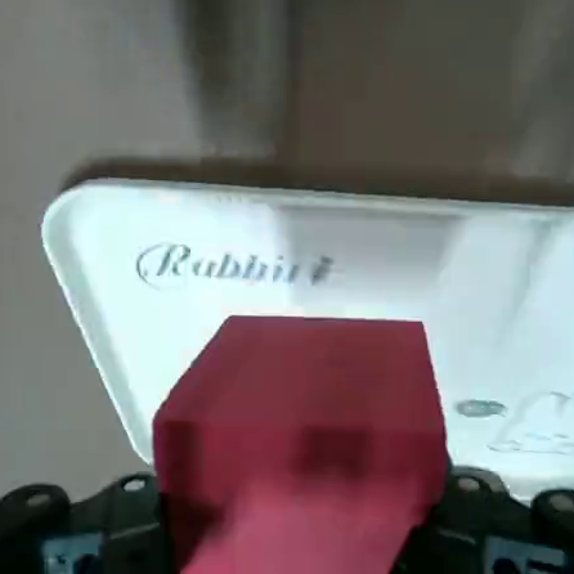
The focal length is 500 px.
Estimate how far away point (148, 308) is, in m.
0.23
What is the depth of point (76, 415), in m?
0.29
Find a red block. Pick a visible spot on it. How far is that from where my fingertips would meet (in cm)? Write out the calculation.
Where the fingertips would meet: pixel (320, 434), depth ≈ 15.6 cm
Red block: pixel (300, 454), depth ≈ 12.0 cm
Ahead = object depth − fingertip depth = 12.0 − 15.6 = -3.6 cm
Right of the fingertips ≈ -0.3 cm
Down from the fingertips ≈ -0.7 cm
Total distance = √(ahead² + right² + down²) = √((-3.6)² + (-0.3)² + (-0.7)²) = 3.7 cm
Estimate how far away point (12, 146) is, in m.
0.18
